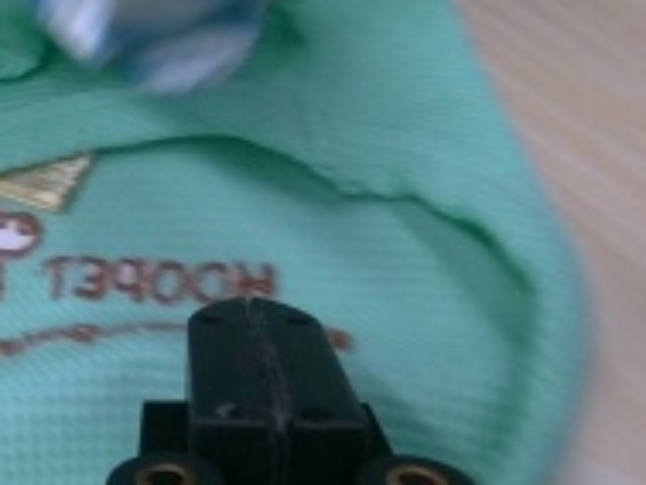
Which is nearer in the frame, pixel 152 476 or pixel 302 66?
pixel 152 476

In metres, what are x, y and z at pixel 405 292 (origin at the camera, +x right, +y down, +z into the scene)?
(0.013, 0.009, 0.132)

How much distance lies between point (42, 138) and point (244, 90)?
0.04 metres

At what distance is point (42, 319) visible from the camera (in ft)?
0.39

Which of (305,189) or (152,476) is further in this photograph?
(305,189)

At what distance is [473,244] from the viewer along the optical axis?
0.454 feet

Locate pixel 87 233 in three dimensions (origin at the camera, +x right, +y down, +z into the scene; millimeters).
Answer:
(-44, -2, 133)

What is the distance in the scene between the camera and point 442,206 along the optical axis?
141 millimetres

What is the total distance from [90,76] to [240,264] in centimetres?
6.2

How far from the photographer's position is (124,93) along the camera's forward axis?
0.515 ft

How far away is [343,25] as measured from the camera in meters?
0.18

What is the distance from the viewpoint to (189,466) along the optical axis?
2.71 inches

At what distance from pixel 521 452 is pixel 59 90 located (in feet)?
0.38

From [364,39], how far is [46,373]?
10.8 cm

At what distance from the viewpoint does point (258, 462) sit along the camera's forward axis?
72 millimetres

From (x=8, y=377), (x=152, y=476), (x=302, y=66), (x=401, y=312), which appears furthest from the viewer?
(x=302, y=66)

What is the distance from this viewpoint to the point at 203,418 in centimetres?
7.2

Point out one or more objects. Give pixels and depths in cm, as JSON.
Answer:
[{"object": "mint-green garment", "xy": [100, 370], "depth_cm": 10.3}]
